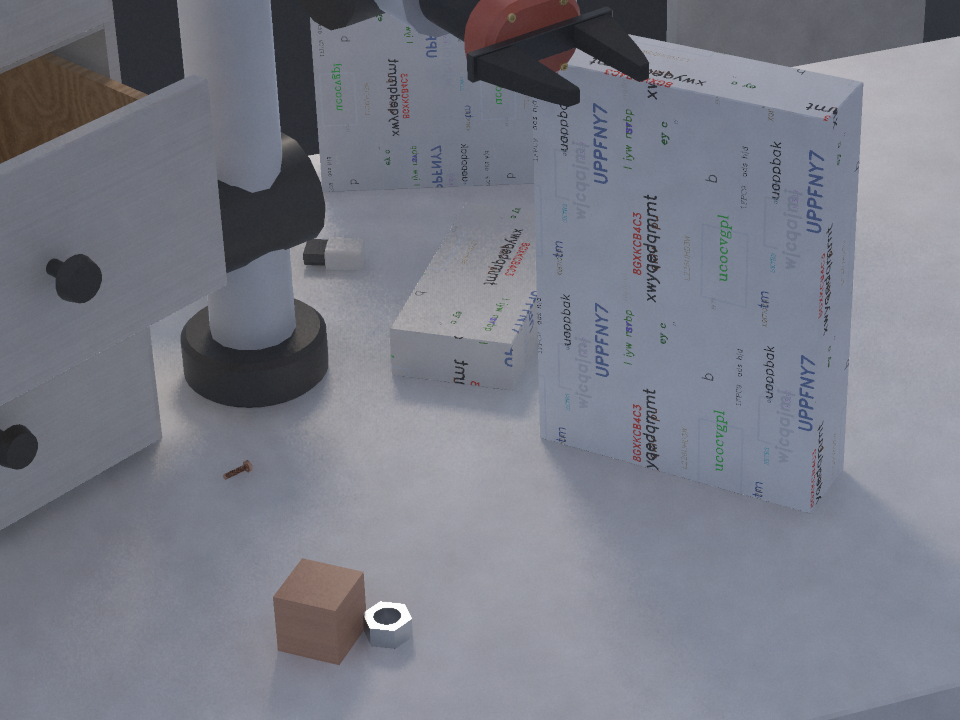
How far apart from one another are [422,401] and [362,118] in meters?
0.307

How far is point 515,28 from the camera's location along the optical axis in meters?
1.384

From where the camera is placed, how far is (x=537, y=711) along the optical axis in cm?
148.4

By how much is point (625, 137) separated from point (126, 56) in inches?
107.91

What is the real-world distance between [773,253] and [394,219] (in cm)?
48.2

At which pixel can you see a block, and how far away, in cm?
(320, 611), 150.8 cm

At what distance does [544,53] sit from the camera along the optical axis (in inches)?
54.94

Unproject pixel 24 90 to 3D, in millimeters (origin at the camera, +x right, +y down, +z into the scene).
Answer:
(-282, -167, 1628)

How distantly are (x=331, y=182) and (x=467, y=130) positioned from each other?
4.42 inches

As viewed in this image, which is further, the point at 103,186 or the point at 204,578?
the point at 204,578

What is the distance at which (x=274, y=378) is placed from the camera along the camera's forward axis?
5.724ft

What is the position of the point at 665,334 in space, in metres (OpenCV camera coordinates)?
(0.114, -0.016, 1.623)

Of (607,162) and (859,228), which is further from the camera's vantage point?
(859,228)

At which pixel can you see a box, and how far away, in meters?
[699, 268], 1.585 meters

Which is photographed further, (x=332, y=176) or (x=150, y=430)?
(x=332, y=176)

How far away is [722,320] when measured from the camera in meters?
1.596

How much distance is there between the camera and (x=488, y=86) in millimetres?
1965

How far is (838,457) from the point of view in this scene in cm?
166.0

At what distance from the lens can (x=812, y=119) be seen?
4.902ft
